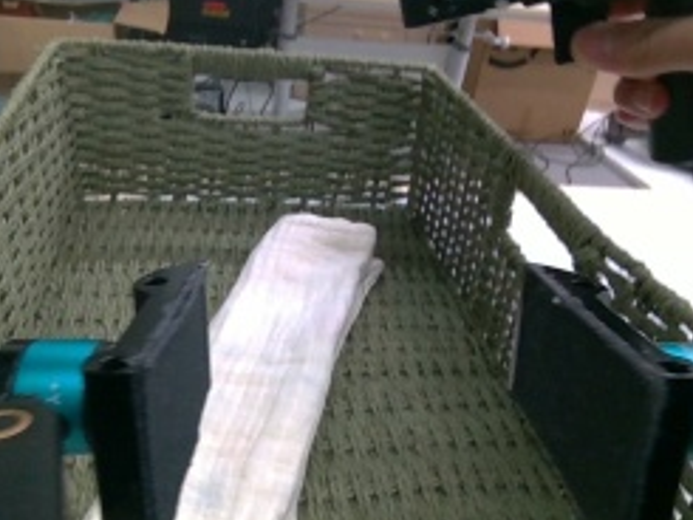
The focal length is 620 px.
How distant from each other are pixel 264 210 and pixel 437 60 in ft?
5.797

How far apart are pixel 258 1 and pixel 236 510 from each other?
271.2 cm

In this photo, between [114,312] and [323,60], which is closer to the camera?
[114,312]

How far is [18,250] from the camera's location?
0.951 ft

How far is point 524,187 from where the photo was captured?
0.310 meters

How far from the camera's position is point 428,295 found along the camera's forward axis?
0.401 metres

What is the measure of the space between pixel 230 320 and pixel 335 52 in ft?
5.824

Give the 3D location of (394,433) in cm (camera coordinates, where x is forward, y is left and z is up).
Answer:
(29.8, -2.3, -8.5)

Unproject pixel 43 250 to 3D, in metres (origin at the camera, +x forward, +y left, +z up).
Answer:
(0.338, 0.172, 0.006)

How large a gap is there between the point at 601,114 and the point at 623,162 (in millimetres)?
568

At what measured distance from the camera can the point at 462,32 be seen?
2029mm

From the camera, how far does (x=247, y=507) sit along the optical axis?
237mm

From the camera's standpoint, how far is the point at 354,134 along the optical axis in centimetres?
45.5

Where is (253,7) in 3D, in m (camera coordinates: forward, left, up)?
(2.657, 0.407, 1.091)

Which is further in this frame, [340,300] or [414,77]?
[414,77]

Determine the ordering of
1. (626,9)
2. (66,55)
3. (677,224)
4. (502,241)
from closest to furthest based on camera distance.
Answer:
(626,9) < (502,241) < (66,55) < (677,224)

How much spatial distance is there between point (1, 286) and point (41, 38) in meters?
2.381

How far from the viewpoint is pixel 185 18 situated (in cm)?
270.7

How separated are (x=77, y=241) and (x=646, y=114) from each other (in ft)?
1.089

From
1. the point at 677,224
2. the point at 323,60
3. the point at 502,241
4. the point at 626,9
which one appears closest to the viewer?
the point at 626,9

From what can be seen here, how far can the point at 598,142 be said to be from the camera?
9.005ft

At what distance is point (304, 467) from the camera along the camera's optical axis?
0.854 feet

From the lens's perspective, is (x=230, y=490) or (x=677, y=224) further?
(x=677, y=224)
